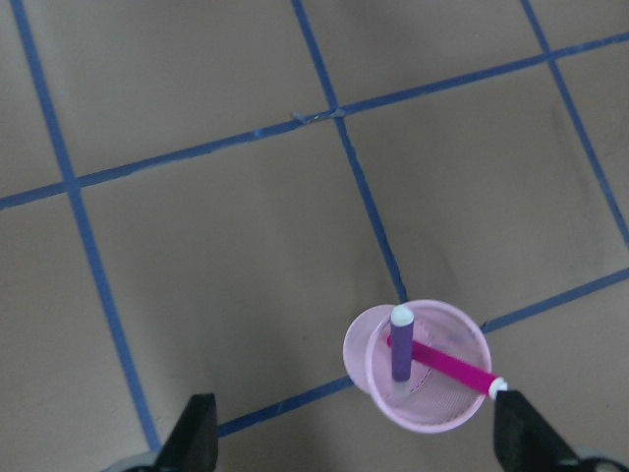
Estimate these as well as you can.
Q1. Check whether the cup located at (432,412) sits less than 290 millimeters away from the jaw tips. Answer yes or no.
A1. yes

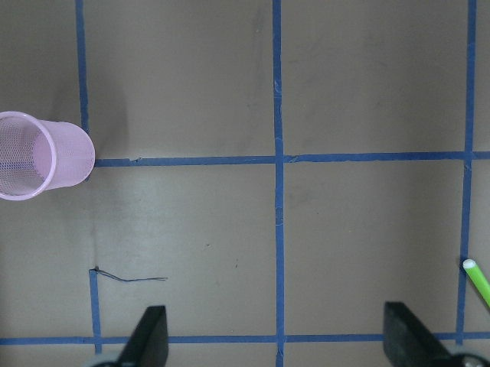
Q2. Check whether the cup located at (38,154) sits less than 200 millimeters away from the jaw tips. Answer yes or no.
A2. no

